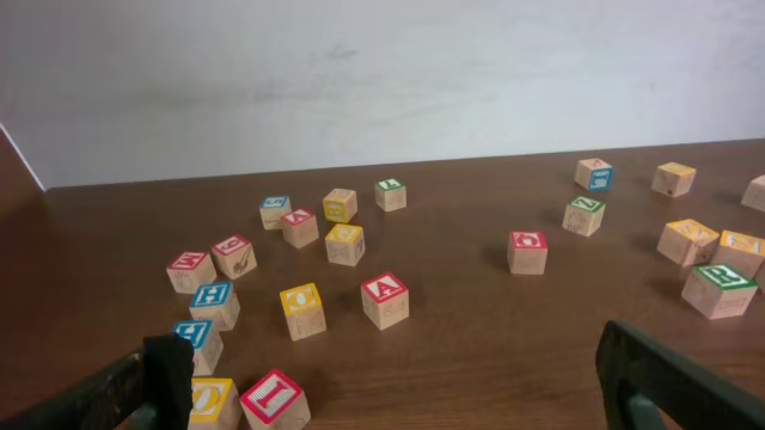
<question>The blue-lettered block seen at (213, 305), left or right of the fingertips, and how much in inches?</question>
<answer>5.7 inches left</answer>
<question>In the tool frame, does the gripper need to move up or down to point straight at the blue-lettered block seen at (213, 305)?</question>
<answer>down</answer>
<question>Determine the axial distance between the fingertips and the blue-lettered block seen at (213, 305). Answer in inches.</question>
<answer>7.5 inches</answer>
